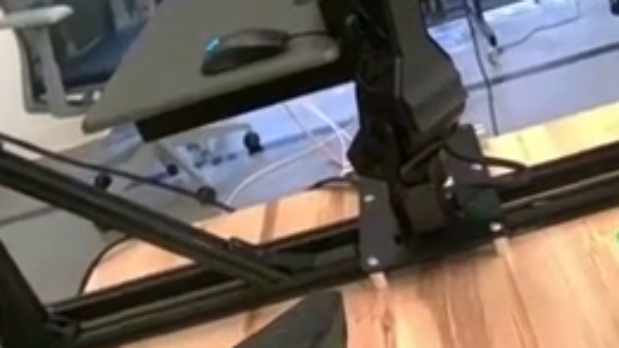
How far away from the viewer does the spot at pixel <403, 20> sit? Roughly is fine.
56 centimetres
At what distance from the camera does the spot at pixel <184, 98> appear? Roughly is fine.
105 centimetres
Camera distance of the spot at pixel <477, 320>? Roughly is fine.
57 centimetres
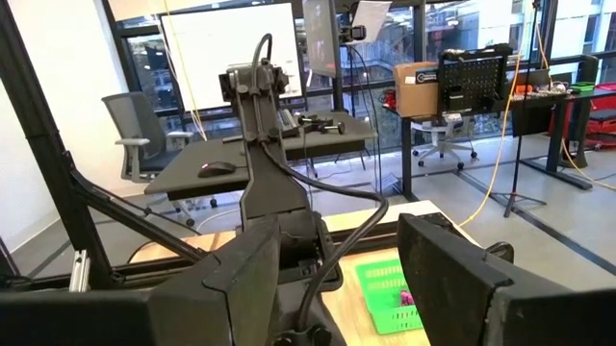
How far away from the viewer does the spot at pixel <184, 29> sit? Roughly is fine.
289 centimetres
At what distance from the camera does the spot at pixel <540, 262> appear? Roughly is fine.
179 centimetres
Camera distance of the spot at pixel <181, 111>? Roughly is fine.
318 centimetres
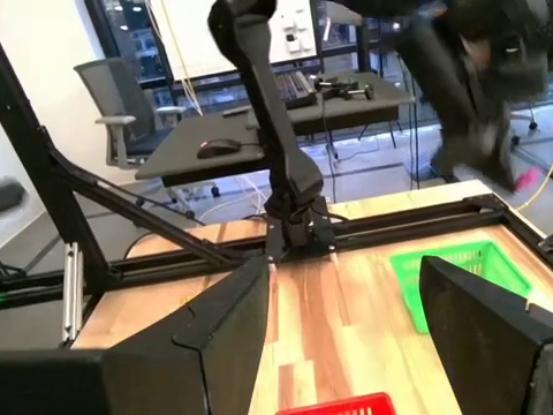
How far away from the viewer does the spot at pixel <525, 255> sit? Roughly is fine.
54 centimetres
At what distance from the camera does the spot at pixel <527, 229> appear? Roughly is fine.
58 centimetres
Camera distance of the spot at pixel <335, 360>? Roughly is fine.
46 centimetres
